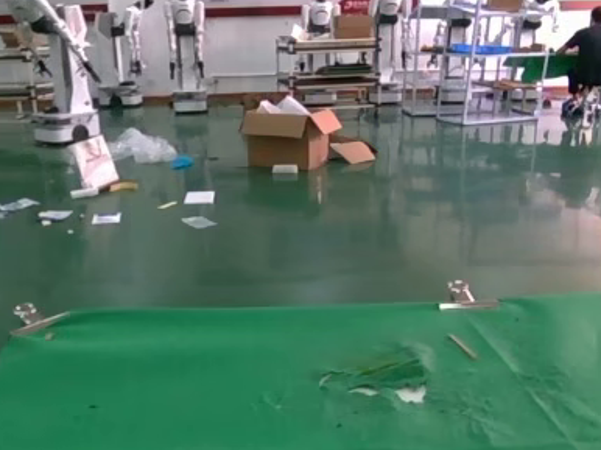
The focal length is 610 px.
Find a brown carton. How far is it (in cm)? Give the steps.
Pixel: (281, 139)
Edges: (246, 140), (327, 139)
Size in pixels = √((327 - 246)² + (140 - 139)²) = 81 px
Actual size ≈ 59.5 cm
Depth = focal length × actual size / size in pixels = 610 × 59.5 / 81 = 448.1 cm
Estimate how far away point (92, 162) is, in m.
4.152
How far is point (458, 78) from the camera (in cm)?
605.6
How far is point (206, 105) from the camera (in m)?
6.463
